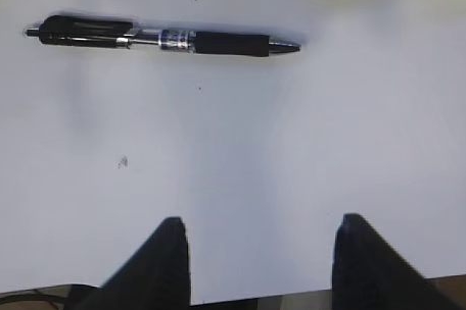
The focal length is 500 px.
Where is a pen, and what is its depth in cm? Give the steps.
Position in the image: (59, 30)
Edges: (30, 28), (297, 44)
Size in pixels = √((297 − 30)² + (44 − 28)²) = 267 px
Physical size ≈ 14.4 cm
Depth = focal length × physical size / size in pixels = 500 × 14.4 / 267 = 27.0 cm
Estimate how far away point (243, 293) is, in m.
0.302
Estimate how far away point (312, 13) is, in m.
0.255
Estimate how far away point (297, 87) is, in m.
0.266
